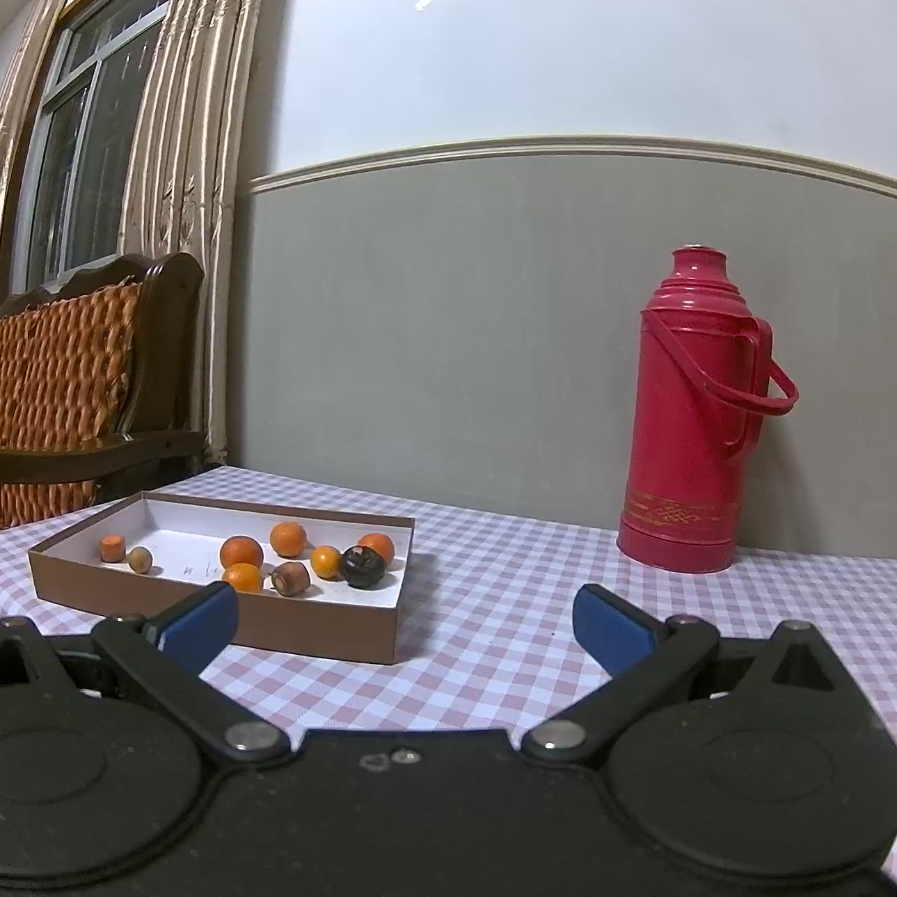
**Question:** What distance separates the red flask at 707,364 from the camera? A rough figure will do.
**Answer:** 0.48 m

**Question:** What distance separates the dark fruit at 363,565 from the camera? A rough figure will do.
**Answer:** 0.47 m

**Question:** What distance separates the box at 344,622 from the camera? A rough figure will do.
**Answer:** 0.34 m

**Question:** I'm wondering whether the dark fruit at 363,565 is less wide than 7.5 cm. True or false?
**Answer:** True

